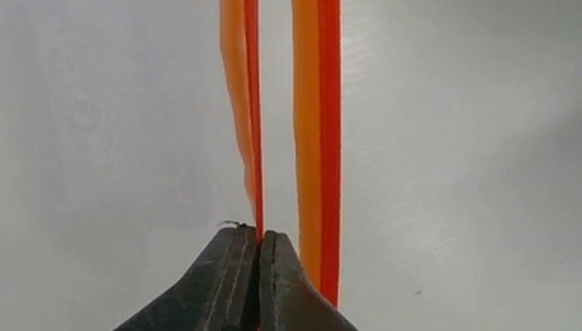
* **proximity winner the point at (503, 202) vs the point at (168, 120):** The point at (168, 120).
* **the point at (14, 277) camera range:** 0.300 m.
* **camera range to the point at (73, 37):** 0.320 m.
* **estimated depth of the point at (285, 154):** 0.363 m.
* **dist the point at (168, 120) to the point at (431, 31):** 0.180 m.
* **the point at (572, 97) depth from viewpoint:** 0.462 m.
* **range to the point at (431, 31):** 0.414 m.
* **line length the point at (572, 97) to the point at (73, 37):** 0.335 m.
